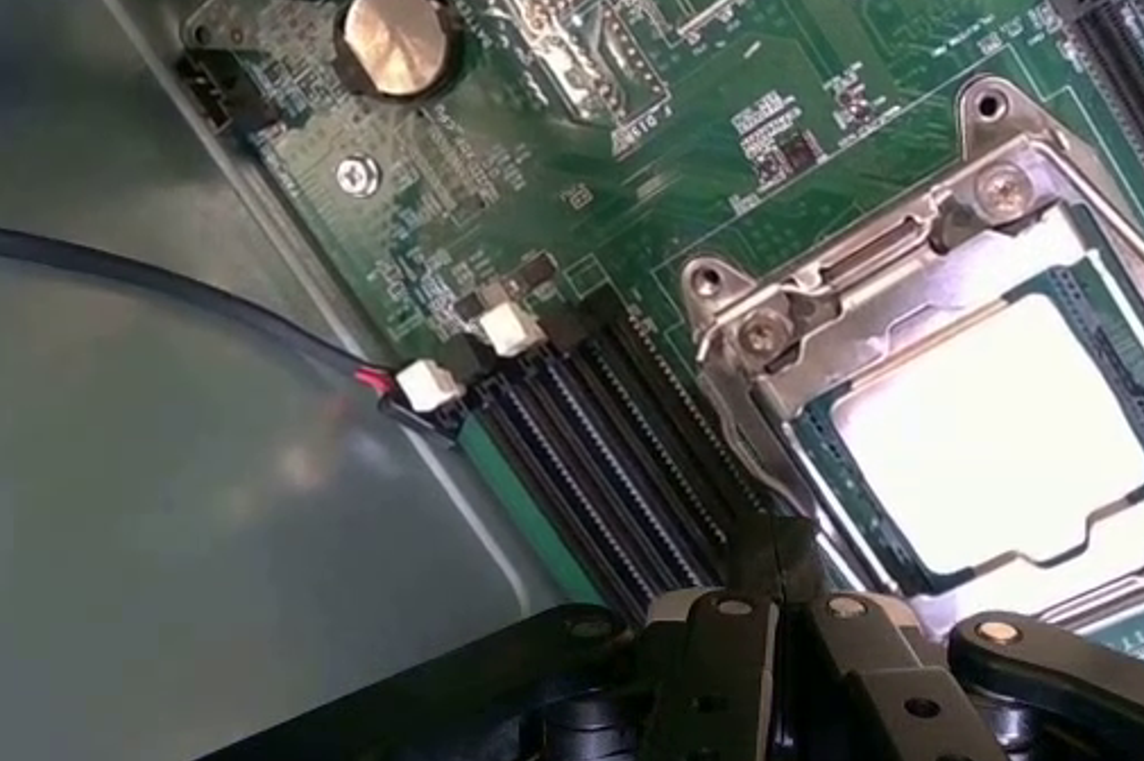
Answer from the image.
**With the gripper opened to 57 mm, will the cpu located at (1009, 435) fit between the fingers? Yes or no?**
yes

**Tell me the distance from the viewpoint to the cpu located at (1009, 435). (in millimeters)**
150 mm

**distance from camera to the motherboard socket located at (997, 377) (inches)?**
6 in

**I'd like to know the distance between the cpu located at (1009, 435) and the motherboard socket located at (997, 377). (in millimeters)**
11 mm

